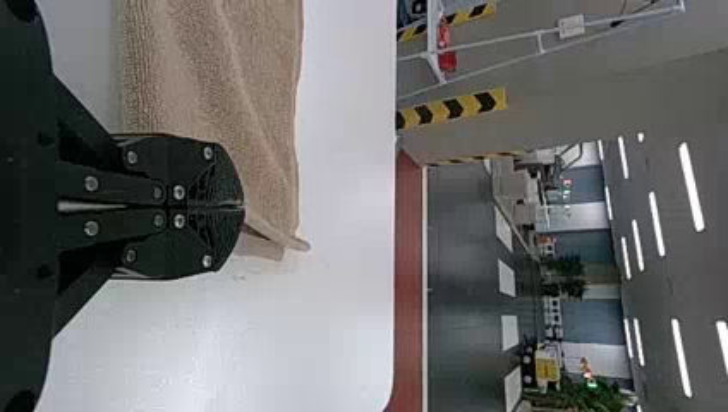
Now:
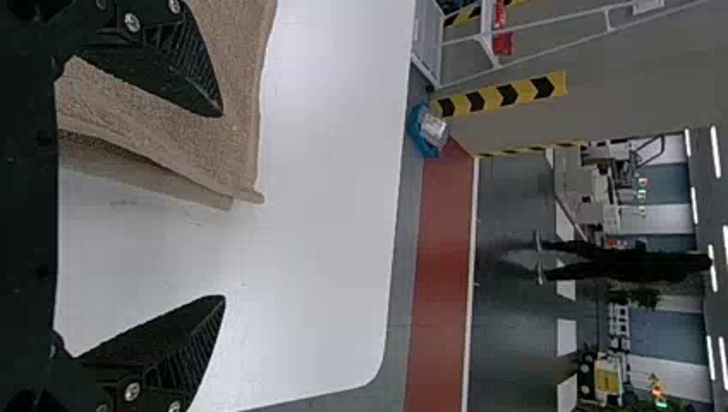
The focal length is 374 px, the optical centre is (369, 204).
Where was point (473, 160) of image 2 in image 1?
[421, 170]
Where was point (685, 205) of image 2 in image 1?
[602, 202]
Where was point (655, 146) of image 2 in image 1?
[574, 151]
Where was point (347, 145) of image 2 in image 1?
[360, 181]
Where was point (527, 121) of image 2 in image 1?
[472, 133]
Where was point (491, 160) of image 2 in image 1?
[437, 169]
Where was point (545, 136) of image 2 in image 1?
[488, 148]
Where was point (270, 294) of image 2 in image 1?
[312, 337]
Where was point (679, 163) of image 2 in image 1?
[595, 166]
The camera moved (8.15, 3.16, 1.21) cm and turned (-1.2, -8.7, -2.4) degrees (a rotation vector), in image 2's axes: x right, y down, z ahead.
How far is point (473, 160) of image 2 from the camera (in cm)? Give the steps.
Same point in image 1: (421, 170)
Lens distortion: small
With the camera's turn undone = (421, 170) rotated by (1.2, 8.7, 2.4) degrees = (482, 164)
Disparity in x = 482 - 473 = 9 px, too small to triangulate
Depth by eye ≈ 308.3 cm
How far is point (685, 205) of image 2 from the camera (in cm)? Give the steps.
Same point in image 1: (602, 202)
Lens distortion: small
With the camera's turn undone = (602, 202) rotated by (1.2, 8.7, 2.4) degrees = (690, 206)
Disparity in x = 690 - 685 = 5 px, too small to triangulate
Depth by eye ≈ 1057.1 cm
